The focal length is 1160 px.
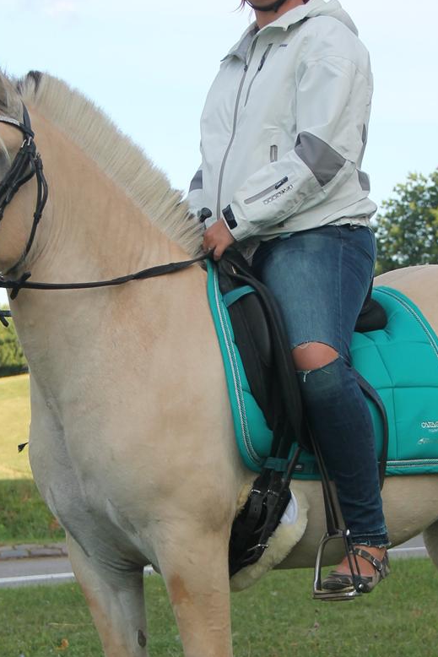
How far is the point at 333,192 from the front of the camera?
456cm

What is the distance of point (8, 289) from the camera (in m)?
4.17

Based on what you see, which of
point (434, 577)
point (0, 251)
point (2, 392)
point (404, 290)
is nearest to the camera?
point (0, 251)

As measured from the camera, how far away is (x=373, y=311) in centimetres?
485

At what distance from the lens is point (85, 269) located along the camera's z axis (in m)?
4.23

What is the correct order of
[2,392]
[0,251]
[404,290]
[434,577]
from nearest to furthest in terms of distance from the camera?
[0,251] → [404,290] → [434,577] → [2,392]

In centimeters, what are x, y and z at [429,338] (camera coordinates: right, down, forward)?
(89, 4, 488)

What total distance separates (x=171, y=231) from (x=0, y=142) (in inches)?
31.8

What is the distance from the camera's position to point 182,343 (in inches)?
167

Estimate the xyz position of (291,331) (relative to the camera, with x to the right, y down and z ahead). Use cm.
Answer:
(27, 1, 435)

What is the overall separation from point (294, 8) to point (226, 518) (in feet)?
6.76

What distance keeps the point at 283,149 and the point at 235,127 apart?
0.81 ft

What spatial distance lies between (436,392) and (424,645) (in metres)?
3.62

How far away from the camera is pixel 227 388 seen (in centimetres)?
423

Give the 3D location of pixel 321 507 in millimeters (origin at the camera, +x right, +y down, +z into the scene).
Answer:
(400, 699, 4514)

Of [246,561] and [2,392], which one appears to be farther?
[2,392]

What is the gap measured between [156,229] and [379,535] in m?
1.46

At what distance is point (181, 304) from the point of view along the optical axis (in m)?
4.32

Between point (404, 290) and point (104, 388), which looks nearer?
point (104, 388)

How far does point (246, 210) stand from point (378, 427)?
1.03m

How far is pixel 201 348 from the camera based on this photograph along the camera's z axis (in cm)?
425

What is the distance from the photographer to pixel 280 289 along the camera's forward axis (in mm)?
4422
